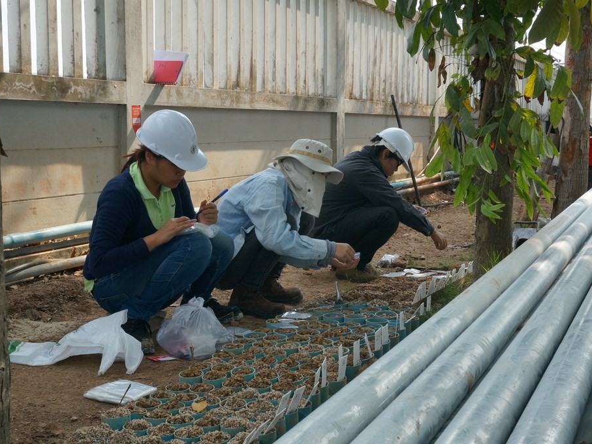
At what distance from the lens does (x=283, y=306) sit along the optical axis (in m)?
3.67

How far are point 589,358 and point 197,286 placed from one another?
209 centimetres

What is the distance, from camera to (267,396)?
7.92 feet

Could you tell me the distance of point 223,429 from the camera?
214cm

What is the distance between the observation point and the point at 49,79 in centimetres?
424

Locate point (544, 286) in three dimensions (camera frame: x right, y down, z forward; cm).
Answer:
(89, 23, 246)

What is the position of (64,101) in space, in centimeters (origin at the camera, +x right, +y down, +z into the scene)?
(-149, -78, 440)

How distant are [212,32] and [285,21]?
1239 millimetres

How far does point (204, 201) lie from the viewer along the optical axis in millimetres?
3302

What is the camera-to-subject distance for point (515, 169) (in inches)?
143

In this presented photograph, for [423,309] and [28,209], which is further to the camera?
[28,209]

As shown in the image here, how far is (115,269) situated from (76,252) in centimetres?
193

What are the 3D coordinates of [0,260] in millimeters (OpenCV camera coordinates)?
(-600, 78, 1379)

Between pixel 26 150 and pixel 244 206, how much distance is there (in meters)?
1.65

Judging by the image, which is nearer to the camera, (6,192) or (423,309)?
(423,309)

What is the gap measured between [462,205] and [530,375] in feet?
26.0

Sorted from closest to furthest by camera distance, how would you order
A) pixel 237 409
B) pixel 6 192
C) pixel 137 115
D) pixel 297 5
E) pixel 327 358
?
pixel 237 409 → pixel 327 358 → pixel 6 192 → pixel 137 115 → pixel 297 5

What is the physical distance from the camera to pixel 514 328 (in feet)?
6.80

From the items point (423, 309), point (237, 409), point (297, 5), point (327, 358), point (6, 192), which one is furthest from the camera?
point (297, 5)

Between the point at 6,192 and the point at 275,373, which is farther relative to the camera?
the point at 6,192

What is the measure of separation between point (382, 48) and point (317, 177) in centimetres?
589

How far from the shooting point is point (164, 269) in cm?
302

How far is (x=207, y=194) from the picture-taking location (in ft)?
18.9
